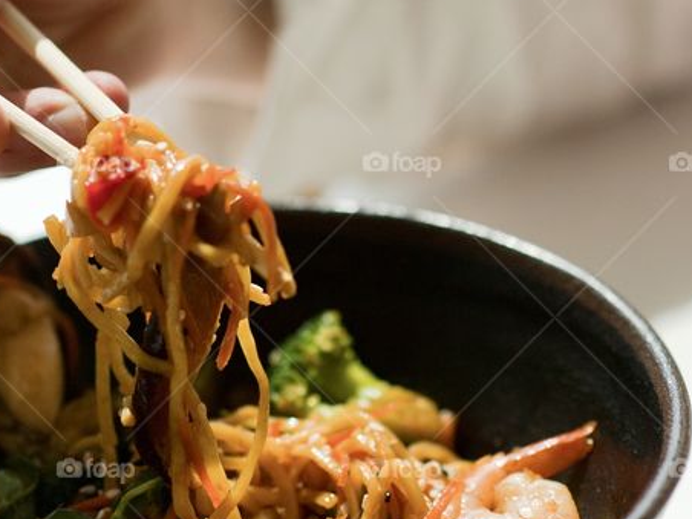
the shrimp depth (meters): 0.416
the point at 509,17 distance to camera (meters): 0.620
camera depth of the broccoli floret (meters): 0.464
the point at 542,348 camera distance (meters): 0.451
